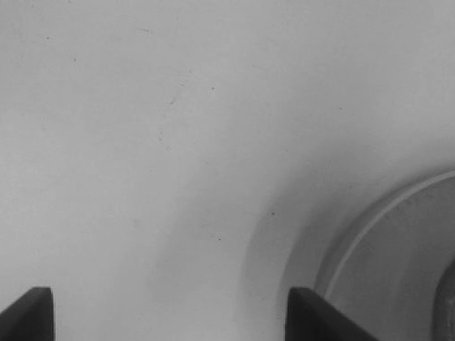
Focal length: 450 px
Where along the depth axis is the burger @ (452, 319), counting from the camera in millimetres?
266 mm.
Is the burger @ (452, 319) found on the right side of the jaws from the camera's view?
Yes.
